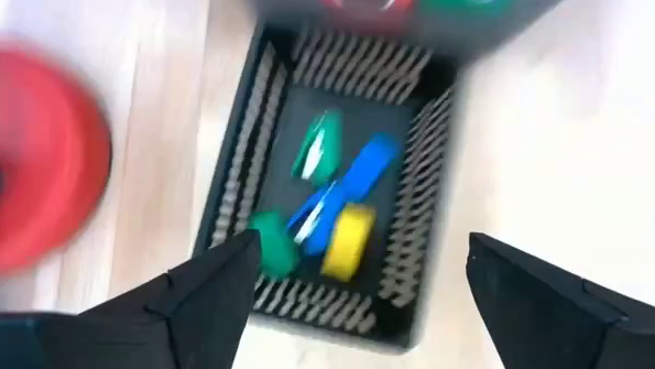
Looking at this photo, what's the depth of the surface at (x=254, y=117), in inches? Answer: Looks like 7.6 in.
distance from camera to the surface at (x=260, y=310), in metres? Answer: Roughly 0.172 m.
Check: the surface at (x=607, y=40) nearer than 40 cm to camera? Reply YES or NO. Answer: YES
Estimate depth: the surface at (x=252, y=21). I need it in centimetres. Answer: Its depth is about 24.7 cm.
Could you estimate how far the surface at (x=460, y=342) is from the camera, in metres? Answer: The depth is 0.217 m.
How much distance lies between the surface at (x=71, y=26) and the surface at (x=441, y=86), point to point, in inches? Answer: Roughly 10.0 in.
